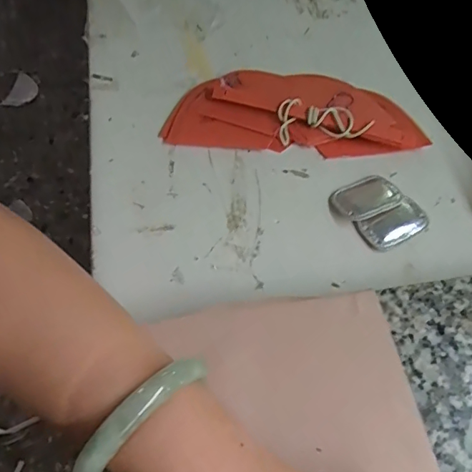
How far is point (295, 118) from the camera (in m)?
0.377
